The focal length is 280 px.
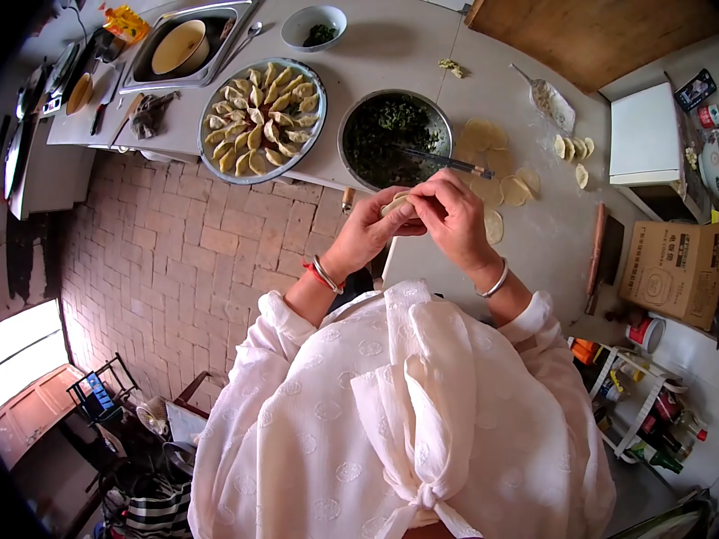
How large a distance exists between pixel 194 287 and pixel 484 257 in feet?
5.003

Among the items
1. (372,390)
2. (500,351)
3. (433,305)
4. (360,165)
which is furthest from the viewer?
(360,165)

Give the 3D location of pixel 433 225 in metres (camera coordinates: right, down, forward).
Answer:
(0.083, -0.050, 0.302)

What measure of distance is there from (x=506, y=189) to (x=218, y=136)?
2.208ft

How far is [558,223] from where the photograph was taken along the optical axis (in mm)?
561

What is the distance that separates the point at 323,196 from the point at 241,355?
1011 mm

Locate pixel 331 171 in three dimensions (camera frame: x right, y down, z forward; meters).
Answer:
(-0.060, -0.205, 0.553)

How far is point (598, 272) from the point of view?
0.549 m

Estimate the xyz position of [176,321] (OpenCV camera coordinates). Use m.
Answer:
(-1.131, 0.310, 1.403)

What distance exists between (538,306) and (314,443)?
1.015 feet

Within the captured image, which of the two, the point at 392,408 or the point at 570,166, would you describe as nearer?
the point at 392,408

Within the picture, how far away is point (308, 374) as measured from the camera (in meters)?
0.228

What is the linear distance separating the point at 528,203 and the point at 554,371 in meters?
0.434

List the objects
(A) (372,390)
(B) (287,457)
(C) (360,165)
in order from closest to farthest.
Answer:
(B) (287,457)
(A) (372,390)
(C) (360,165)

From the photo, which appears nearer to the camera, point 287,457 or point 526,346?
point 287,457

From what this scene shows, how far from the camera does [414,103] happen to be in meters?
0.482

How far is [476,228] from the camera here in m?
0.281

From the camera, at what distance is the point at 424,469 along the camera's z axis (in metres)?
0.133

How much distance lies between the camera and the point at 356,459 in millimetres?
167

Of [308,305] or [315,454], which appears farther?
[308,305]

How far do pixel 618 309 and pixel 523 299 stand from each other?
0.631m

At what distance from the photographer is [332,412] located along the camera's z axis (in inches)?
7.76

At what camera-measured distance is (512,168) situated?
0.536m
